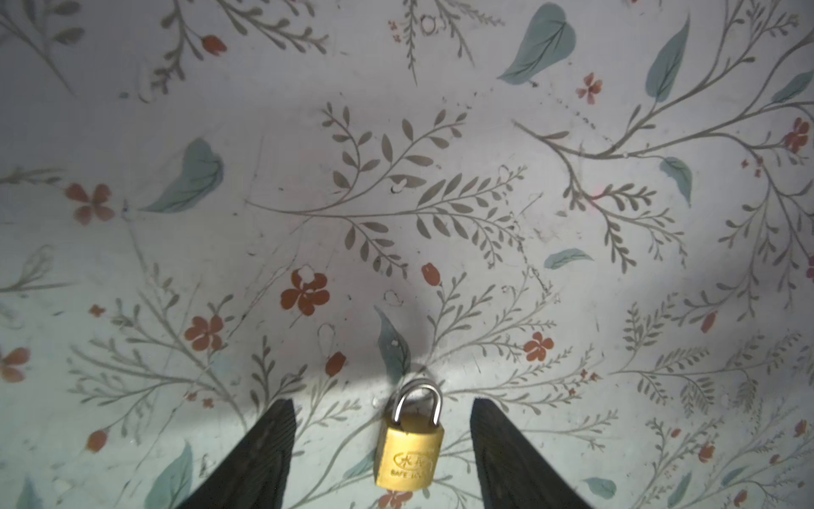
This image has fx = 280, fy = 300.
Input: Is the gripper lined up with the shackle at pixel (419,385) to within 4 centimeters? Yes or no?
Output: Yes
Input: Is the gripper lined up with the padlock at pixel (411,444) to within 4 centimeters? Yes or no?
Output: Yes
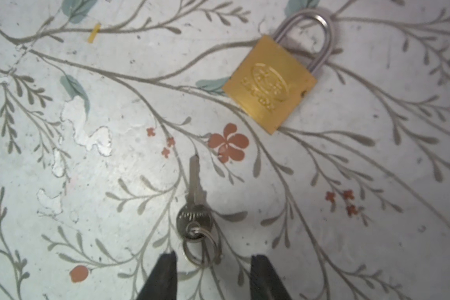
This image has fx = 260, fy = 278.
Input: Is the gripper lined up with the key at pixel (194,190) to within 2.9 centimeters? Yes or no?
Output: Yes
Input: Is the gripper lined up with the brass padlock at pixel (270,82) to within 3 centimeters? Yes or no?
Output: No
